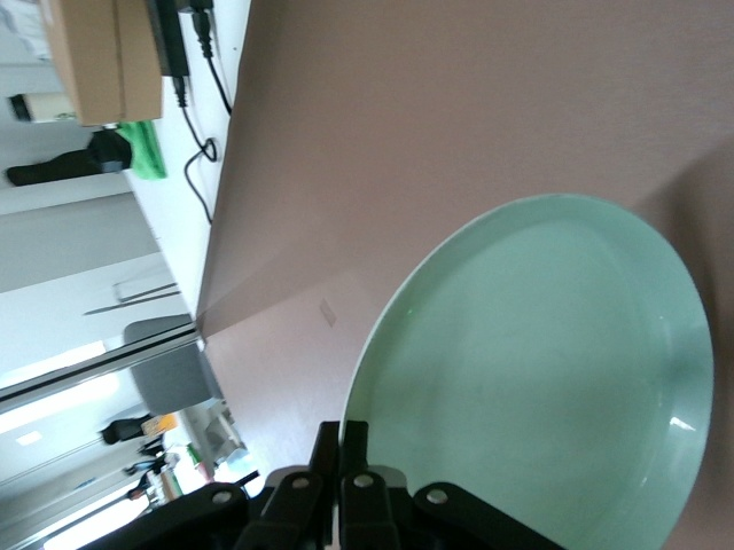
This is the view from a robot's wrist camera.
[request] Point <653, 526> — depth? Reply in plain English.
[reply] Close to 19.0 centimeters.
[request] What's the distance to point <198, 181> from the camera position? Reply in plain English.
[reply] That's 73.9 centimeters.
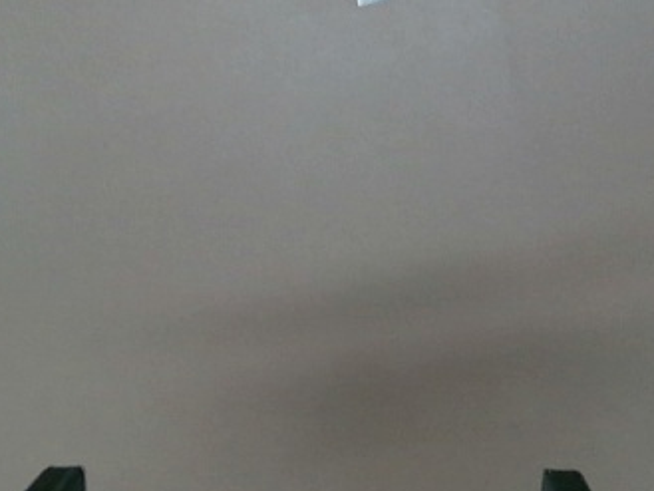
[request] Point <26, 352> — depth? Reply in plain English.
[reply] Close to 62.4 centimeters.
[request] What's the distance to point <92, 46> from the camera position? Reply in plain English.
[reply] That's 57.6 centimeters.
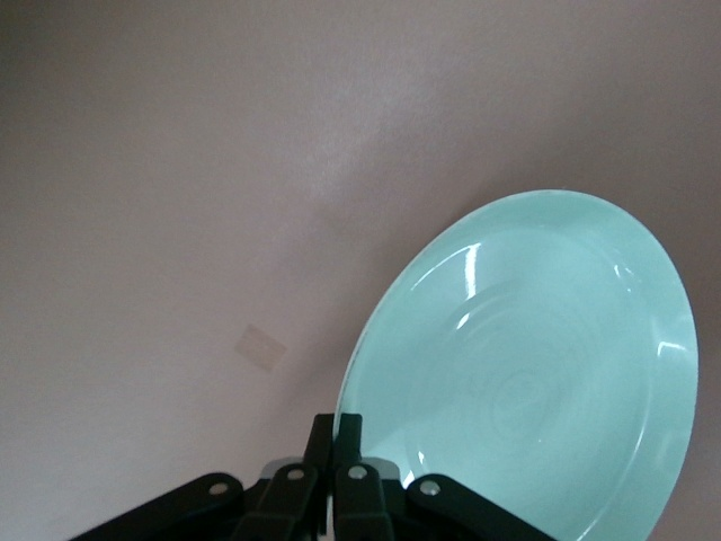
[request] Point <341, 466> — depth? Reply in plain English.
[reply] Close to 12.2 centimeters.
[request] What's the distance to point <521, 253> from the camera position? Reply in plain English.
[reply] That's 16.9 centimeters.
